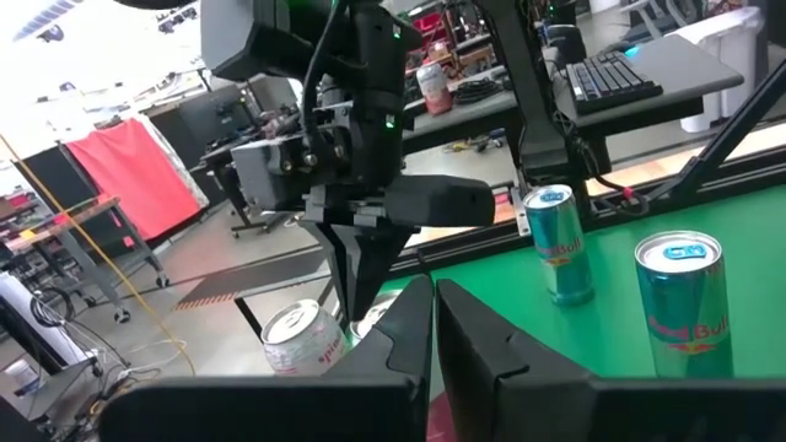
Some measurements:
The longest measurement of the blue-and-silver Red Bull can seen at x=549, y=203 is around 5.5 inches.
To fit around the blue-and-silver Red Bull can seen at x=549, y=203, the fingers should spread 2.0 inches.
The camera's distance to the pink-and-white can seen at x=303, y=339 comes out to 12.5 inches.
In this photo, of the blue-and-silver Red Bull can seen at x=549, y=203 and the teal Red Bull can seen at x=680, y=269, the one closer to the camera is the teal Red Bull can.
